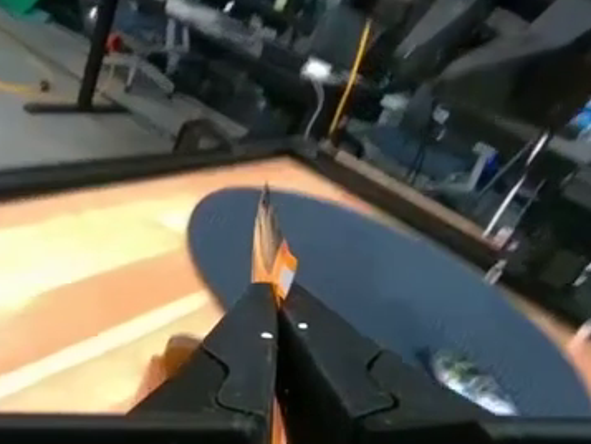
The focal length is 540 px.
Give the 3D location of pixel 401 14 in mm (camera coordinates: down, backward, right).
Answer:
(-113, -303, 56)

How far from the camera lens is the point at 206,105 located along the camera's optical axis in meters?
3.795

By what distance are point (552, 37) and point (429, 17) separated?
0.048 meters

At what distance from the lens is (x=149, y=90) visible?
12.640 ft

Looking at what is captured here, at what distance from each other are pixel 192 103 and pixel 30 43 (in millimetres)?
1331

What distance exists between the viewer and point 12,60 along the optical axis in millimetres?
3303

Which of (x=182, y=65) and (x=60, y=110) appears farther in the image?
(x=182, y=65)

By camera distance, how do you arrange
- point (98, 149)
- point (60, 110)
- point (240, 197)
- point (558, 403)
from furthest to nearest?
point (60, 110), point (98, 149), point (240, 197), point (558, 403)

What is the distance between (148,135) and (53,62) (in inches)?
46.89

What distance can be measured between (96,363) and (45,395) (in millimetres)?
37

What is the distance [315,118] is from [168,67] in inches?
75.02

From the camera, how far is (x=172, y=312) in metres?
0.355

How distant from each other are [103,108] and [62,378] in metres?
3.247

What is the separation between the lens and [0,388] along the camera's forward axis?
0.794 ft

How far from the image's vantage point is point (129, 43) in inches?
145.89

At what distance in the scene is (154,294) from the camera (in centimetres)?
36.2

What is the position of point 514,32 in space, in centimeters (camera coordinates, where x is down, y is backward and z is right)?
(-8.7, -26.2, 9.8)

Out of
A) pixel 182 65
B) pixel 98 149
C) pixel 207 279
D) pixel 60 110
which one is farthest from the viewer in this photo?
pixel 182 65

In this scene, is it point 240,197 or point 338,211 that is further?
point 338,211

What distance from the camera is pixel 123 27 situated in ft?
12.006

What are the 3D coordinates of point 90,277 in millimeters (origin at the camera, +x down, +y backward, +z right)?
(38, -347, -139)

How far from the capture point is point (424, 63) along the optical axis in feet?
0.780

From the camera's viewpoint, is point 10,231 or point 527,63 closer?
point 527,63
